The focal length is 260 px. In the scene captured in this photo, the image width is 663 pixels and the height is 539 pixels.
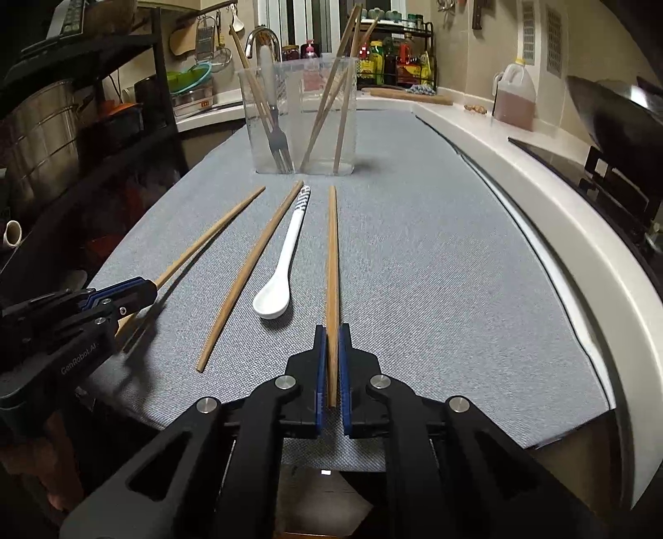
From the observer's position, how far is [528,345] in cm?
12.9

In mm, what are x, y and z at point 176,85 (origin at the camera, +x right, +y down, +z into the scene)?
(-736, -887, 793)

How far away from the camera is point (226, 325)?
0.508 ft

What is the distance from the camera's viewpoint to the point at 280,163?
12.55 inches

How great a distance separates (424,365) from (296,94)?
30.7 centimetres

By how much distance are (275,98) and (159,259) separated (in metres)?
0.230

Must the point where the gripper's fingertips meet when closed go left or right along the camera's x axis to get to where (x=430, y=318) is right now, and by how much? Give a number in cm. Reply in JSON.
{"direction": "right", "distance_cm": 6.4}

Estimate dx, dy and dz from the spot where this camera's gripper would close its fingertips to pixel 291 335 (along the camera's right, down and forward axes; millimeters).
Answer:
(-25, 2, 20)

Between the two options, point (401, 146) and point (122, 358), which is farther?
point (401, 146)

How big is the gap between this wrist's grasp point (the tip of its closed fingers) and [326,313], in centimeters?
3.3

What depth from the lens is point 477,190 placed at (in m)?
0.279

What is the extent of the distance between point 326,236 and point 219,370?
0.138 meters

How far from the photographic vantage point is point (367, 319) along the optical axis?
156 mm

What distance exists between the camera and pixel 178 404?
0.371ft

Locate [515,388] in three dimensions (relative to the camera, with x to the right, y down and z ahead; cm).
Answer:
(11.0, 6.9, 11.0)

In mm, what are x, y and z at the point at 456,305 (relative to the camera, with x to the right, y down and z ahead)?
(87, 24, 160)

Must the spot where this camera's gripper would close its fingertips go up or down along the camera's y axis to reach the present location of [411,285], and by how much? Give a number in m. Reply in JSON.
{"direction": "up", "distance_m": 0.027}

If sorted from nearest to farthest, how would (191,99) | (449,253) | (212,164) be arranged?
(449,253)
(212,164)
(191,99)

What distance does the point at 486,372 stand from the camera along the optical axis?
122mm

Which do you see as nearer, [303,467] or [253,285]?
[303,467]

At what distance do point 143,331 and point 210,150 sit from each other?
0.834 metres

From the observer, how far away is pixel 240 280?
0.178m

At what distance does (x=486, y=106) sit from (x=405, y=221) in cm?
85.2

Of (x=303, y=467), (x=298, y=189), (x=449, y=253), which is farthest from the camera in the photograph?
(x=298, y=189)

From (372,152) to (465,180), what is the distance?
154 millimetres

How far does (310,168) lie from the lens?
317mm
